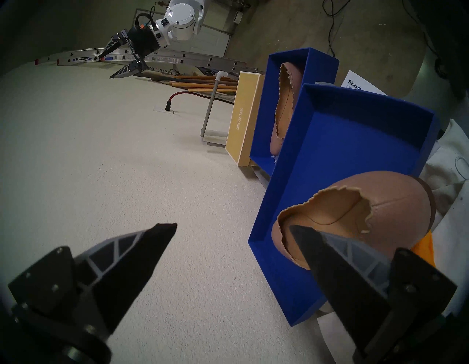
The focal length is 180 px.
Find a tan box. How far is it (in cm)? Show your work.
Location: (249, 82)
Edges: (236, 163), (251, 72)
Span in the image = √((251 − 236)² + (163 − 72)²) = 92 px
Physical span ≈ 28.0 cm
Depth = focal length × physical span ÷ span in the image = 180 × 28.0 ÷ 92 = 54.8 cm
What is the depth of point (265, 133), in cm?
54.0
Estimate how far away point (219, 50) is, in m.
3.66
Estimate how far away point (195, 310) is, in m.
0.27
